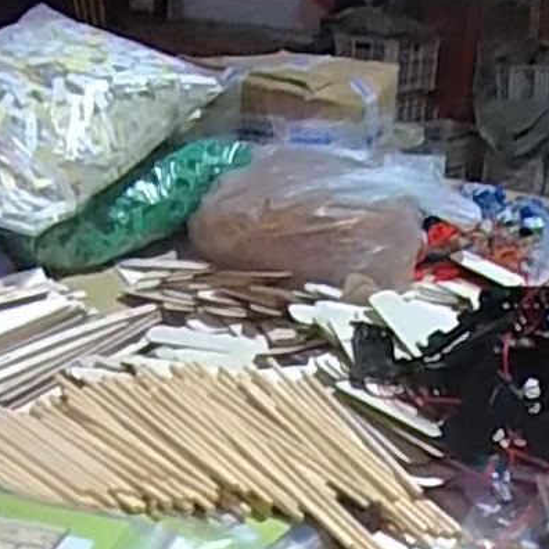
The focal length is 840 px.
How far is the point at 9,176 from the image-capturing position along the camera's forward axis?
2.615ft

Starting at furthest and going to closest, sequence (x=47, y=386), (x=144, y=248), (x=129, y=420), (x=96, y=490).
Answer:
1. (x=144, y=248)
2. (x=47, y=386)
3. (x=129, y=420)
4. (x=96, y=490)

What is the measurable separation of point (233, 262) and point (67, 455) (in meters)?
0.378

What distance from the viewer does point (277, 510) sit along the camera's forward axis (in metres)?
0.512

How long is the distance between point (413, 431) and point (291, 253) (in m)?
0.327

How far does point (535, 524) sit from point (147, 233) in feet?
1.894

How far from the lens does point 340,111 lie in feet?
3.721

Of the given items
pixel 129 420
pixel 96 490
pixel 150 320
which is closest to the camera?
pixel 96 490

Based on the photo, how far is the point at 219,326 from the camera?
744 mm

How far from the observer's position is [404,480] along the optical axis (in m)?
0.538

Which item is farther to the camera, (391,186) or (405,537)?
(391,186)

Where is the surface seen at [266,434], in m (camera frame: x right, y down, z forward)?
(-0.005, 0.108, 0.559)

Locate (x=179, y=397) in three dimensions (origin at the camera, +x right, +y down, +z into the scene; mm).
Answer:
(-66, 86, 591)

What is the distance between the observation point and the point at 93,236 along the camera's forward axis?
892 millimetres

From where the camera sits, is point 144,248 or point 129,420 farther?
point 144,248

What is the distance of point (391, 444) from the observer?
562mm

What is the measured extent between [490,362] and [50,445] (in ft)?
0.965

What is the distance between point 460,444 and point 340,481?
8.2cm

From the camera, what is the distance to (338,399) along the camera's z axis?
605 mm

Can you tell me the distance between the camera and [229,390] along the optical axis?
0.597m

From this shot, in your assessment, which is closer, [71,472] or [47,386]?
[71,472]

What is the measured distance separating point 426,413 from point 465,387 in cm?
4.3

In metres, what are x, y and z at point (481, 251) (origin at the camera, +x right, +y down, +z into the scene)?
(0.248, -0.027, 0.995)
